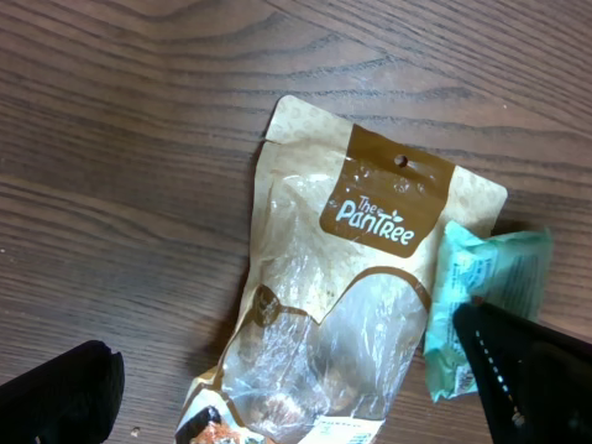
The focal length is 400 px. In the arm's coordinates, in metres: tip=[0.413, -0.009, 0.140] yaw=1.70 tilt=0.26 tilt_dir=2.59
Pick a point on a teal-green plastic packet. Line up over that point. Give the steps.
Teal-green plastic packet: at (494, 267)
Going straight down, the gripper lands at: (269, 232)
Gap right in the picture ≈ 0.133 m
Gap up in the picture ≈ -0.027 m
Picture right, in the arm's axes = (cos(yaw), sin(yaw)) = (cos(1.70), sin(1.70)) = (-0.129, 0.992)
Picture up, in the arm's axes = (-sin(yaw), cos(yaw)) = (-0.992, -0.129)
Move = gap right × picture right + gap up × picture up = 0.133 × (-0.129, 0.992) + (-0.027) × (-0.992, -0.129) = (0.010, 0.135) m
Goal = tip + move = (0.413, -0.009) + (0.010, 0.135) = (0.423, 0.126) m
Length of the move = √(0.010² + 0.135²) = 0.135 m
Lined up before the move (within 0.02 m)? 0.135 ≥ 0.02, so no
